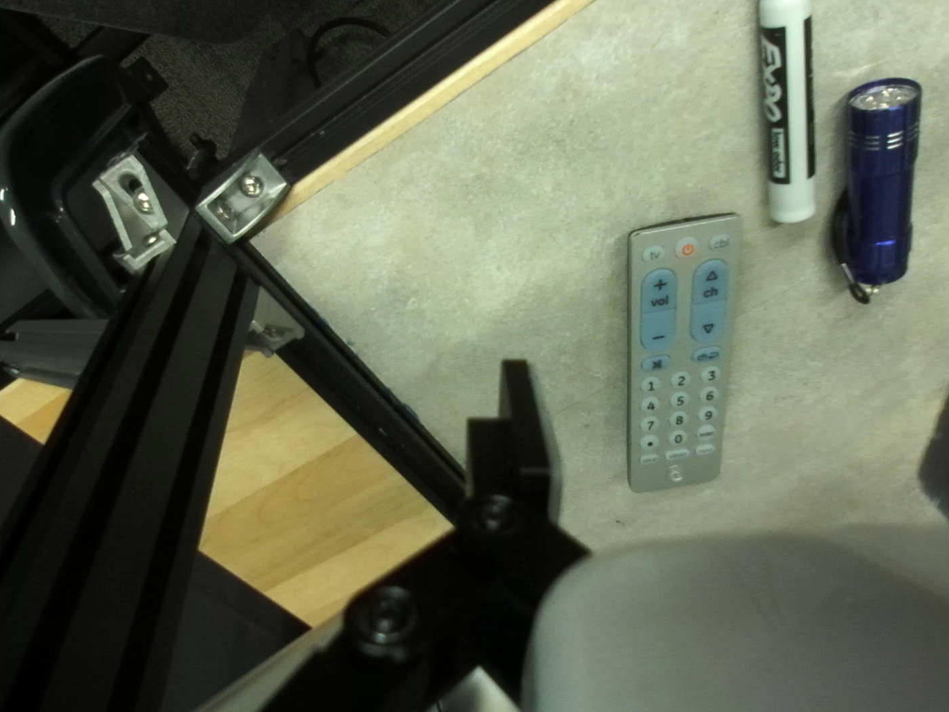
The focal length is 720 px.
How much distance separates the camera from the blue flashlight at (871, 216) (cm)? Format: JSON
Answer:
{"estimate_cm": 30.6}
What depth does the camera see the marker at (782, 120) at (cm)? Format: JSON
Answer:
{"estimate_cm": 28.1}
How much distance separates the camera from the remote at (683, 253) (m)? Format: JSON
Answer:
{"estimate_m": 0.308}
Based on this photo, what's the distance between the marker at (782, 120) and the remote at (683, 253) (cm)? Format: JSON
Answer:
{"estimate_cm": 6.2}
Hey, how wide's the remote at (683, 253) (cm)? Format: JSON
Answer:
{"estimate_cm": 4.8}
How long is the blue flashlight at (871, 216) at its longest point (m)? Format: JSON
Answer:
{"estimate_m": 0.098}
